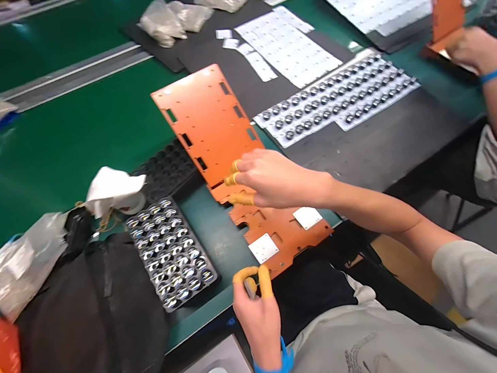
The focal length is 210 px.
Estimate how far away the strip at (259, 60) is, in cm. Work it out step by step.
Edges: (241, 44), (271, 80)
Physical size ≈ 15.6 cm
Size in pixels = sqrt((271 - 241)^2 + (80 - 44)^2) = 47 px
Distance = focal length * physical size / size in pixels = 210 * 15.6 / 47 = 69.7 cm
